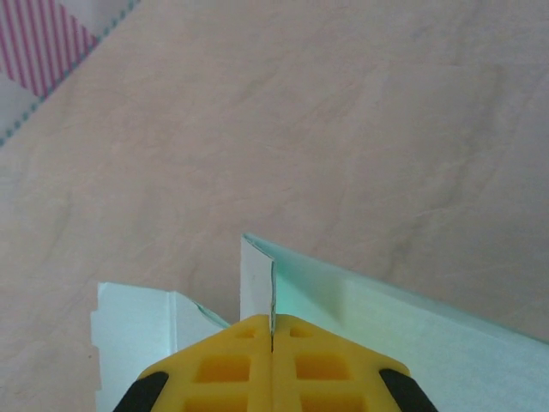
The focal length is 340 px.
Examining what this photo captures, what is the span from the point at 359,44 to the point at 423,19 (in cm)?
4.2

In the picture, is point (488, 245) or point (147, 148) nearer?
point (488, 245)

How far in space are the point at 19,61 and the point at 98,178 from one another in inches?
6.45

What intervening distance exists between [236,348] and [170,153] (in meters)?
0.207

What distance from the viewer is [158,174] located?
251 millimetres

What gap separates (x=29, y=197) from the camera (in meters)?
0.292

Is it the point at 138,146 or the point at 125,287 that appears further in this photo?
the point at 138,146

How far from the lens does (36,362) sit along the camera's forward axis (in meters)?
0.234

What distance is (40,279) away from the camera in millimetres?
257

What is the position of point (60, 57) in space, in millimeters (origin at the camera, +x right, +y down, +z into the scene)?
(-214, -153, 342)

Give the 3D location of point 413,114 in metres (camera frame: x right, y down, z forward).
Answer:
(0.086, -0.055, 0.200)

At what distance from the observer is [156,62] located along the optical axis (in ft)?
0.962

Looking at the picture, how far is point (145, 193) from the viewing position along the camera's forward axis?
25.0 centimetres

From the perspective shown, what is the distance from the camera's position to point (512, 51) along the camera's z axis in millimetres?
193

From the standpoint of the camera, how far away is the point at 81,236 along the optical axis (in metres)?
0.257

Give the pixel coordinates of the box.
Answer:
(412, 326)

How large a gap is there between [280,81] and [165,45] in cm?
12.6

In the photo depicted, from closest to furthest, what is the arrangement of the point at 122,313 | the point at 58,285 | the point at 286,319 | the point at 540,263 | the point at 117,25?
the point at 286,319 < the point at 540,263 < the point at 122,313 < the point at 58,285 < the point at 117,25
